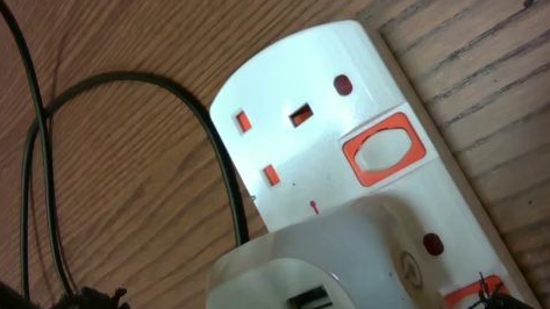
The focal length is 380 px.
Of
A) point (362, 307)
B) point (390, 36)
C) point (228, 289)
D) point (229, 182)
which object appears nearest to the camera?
point (362, 307)

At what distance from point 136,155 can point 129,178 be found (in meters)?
0.02

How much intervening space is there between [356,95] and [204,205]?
0.11 metres

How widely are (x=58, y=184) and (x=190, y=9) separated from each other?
167mm

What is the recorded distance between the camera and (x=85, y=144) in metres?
0.24

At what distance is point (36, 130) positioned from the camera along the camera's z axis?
0.28 metres

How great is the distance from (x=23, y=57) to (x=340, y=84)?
0.699 ft

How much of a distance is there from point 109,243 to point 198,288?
0.253 ft

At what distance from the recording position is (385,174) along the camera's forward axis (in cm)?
11.2

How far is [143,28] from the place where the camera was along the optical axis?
202 millimetres

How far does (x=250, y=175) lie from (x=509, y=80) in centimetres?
9.1

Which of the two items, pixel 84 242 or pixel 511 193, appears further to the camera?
pixel 84 242

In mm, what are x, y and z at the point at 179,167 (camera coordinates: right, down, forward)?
(-49, 7, 199)

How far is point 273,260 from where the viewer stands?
3.78 inches

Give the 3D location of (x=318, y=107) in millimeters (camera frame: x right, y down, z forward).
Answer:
(14, -15, 121)

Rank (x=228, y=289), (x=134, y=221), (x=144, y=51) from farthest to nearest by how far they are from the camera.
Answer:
1. (x=134, y=221)
2. (x=144, y=51)
3. (x=228, y=289)

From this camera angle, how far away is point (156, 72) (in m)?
0.20

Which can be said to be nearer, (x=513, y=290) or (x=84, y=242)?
(x=513, y=290)

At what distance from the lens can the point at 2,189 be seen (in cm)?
32.1

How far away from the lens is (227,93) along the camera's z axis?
0.14m

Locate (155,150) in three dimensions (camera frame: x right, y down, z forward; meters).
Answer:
(-0.064, -0.002, 0.208)

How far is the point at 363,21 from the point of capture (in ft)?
0.45

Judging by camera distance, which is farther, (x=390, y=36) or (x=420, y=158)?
(x=390, y=36)
